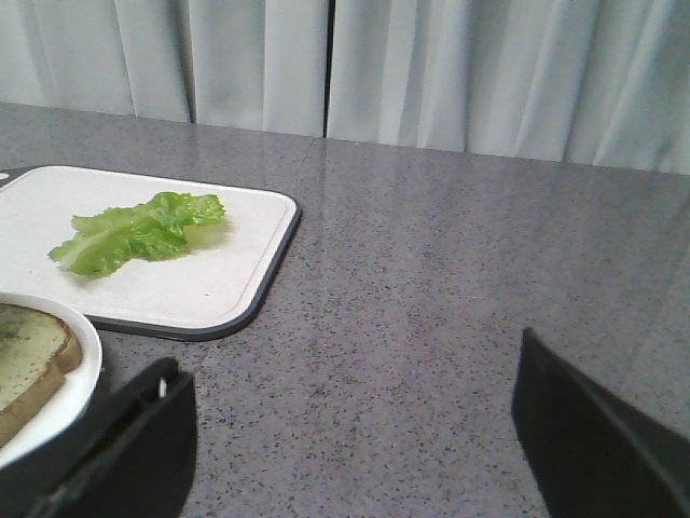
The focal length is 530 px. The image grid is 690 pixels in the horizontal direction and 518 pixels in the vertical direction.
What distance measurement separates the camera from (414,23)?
2.191 ft

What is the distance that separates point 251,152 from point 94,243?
300 millimetres

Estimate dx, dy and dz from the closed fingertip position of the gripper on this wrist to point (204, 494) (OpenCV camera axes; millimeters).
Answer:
(-76, 99, 167)

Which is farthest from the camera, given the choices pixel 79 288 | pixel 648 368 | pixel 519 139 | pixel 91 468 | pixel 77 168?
pixel 519 139

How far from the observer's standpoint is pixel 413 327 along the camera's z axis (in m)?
0.41

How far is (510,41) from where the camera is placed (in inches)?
26.32

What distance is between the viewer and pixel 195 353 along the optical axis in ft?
1.23

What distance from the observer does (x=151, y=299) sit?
1.350ft

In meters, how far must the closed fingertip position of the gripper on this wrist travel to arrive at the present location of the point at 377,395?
0.24

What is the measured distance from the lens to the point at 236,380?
35.4 cm

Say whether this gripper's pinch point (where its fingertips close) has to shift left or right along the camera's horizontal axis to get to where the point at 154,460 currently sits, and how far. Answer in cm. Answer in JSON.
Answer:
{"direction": "left", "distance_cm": 3.6}

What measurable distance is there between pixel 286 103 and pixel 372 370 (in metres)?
0.48

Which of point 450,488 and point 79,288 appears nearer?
point 450,488

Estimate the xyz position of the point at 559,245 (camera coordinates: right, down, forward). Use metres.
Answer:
(0.218, -0.001, 0.537)

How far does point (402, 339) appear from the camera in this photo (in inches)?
15.72

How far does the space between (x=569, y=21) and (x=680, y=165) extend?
255mm

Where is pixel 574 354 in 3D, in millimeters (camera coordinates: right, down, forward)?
(173, 80, 398)

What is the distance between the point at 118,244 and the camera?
454 mm

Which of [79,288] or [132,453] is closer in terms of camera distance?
[132,453]

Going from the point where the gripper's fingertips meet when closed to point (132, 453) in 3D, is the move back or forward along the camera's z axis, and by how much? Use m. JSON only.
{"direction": "back", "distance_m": 0.029}

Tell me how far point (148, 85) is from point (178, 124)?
66 mm

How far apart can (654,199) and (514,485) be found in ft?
1.61

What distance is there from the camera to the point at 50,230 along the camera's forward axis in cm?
49.2

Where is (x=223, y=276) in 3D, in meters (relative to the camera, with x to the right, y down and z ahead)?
(-0.099, 0.025, 0.443)

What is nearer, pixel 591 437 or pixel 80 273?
pixel 591 437

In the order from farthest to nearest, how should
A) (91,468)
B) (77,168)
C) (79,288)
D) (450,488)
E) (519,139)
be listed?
(519,139), (77,168), (79,288), (450,488), (91,468)

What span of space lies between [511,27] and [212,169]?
406 millimetres
